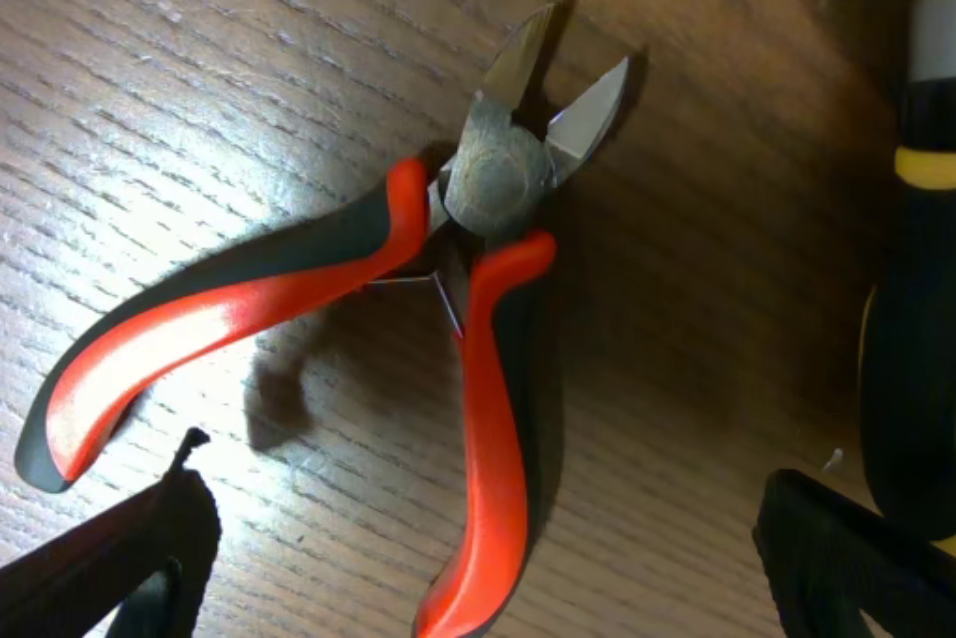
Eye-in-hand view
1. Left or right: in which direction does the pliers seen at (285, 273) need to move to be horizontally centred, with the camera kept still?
right
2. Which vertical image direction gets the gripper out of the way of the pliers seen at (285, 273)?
down
